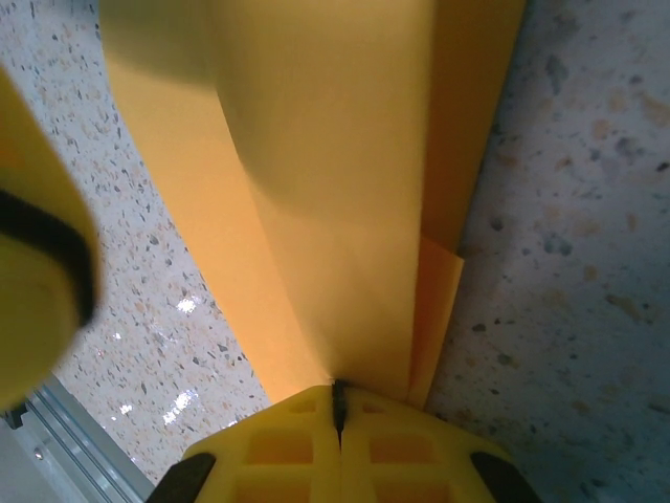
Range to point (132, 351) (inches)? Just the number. 6.2
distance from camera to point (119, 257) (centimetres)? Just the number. 13.8
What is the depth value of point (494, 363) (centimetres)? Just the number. 6.9
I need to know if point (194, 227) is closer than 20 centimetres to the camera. Yes.
